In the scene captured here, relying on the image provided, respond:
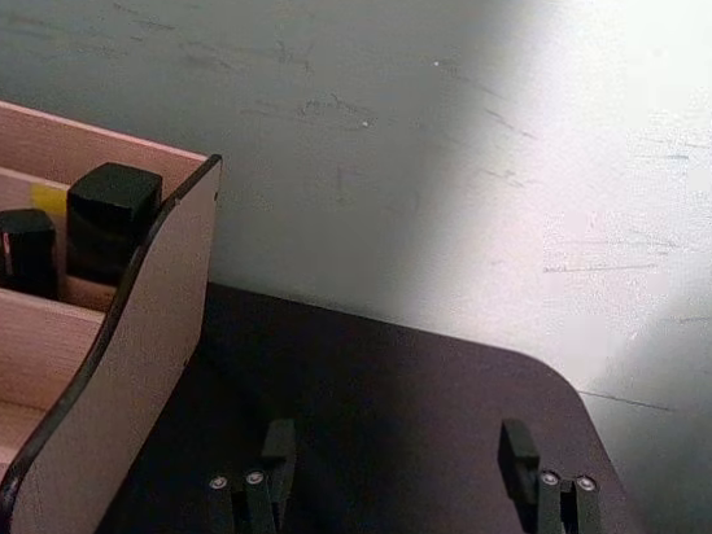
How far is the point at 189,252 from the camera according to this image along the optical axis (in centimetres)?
27.6

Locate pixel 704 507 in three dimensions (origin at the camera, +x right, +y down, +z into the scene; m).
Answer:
(0.416, 0.287, 0.585)

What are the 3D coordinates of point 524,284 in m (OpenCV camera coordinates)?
(0.145, 0.015, 0.433)

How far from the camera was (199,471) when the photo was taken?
27.3cm

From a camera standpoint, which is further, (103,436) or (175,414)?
(175,414)

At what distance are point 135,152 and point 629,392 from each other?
0.482 meters

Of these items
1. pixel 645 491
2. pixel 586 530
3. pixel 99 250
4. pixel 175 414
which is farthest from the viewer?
pixel 645 491

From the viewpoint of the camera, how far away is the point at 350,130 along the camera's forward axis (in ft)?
1.216

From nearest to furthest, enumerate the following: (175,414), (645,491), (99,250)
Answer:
(99,250)
(175,414)
(645,491)

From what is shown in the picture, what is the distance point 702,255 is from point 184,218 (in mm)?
409

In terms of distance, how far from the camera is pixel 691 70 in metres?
0.344

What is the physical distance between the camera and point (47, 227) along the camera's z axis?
0.219m

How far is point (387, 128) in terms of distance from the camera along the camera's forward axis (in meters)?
0.369

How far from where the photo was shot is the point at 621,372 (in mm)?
480

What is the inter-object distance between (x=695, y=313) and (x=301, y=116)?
382mm

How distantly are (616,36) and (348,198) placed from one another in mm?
216

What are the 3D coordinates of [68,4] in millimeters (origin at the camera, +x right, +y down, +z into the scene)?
(-185, -169, 335)

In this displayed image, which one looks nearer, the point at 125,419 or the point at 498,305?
the point at 125,419

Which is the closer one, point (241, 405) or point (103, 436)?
point (103, 436)

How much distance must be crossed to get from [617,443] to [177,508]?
466 mm

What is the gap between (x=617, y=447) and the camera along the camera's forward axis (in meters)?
0.532

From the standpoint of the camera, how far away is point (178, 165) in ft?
0.946

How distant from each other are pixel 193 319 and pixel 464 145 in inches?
8.85
